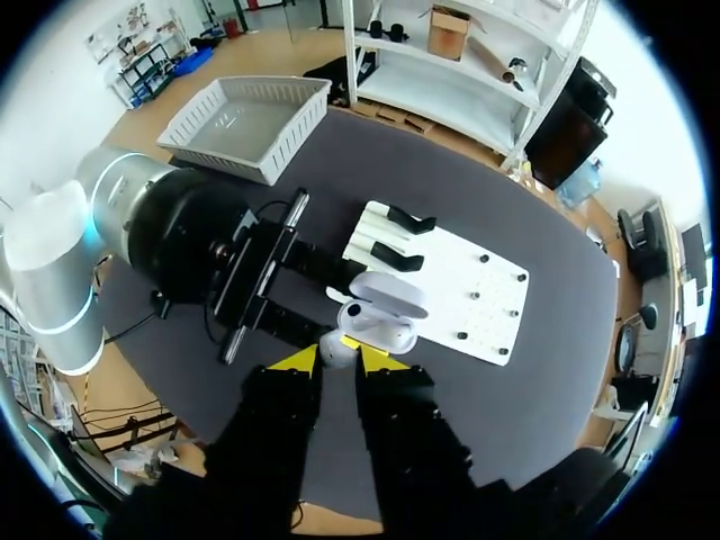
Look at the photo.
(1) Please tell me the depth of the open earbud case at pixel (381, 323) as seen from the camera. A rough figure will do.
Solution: 134 millimeters
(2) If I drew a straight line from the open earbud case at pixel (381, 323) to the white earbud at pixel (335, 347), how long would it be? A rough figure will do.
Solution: 38 millimeters
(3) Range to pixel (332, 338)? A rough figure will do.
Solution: 111 millimeters
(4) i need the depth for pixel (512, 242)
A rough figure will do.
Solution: 333 millimeters
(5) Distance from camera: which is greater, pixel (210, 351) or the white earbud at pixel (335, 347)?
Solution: pixel (210, 351)
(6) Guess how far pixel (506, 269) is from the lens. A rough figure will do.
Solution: 314 millimeters
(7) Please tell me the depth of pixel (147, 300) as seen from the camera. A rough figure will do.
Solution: 325 millimeters
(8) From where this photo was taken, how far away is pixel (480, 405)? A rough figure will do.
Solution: 266 millimeters
